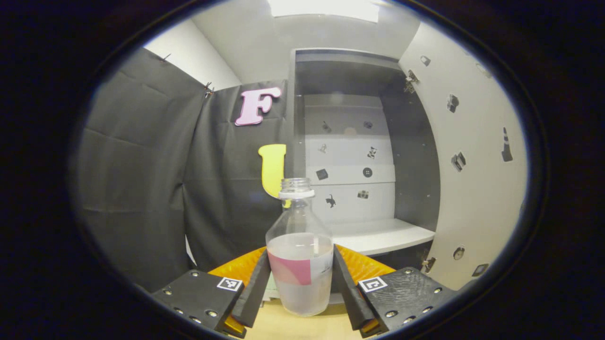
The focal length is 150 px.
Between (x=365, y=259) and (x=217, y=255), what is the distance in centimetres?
102.9

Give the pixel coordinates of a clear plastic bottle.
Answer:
(298, 265)

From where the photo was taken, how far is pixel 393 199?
1.749 ft

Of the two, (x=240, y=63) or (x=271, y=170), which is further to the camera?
(x=240, y=63)

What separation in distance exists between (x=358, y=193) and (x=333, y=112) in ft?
1.35

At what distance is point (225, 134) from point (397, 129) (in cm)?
95.3

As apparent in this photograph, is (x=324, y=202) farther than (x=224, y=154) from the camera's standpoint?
No

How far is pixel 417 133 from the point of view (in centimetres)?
35.7

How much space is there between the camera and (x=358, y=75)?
1.439ft

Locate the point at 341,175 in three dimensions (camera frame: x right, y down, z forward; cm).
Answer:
(15.9, 2.1, 57.3)

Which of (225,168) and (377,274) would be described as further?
(225,168)

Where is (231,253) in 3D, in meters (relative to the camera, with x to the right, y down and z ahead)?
(-0.432, 0.578, 0.734)

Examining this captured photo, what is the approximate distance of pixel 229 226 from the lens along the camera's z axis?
2.473ft

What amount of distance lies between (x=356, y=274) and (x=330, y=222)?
1.636ft

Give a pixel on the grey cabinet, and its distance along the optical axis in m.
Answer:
(350,156), 0.580 m

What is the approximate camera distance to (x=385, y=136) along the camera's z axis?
1.879 feet

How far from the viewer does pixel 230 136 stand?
856 millimetres

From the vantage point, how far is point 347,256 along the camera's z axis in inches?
4.31

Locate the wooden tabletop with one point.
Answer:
(288, 326)

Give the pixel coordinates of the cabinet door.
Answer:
(472,165)

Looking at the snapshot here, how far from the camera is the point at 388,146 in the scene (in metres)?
0.56
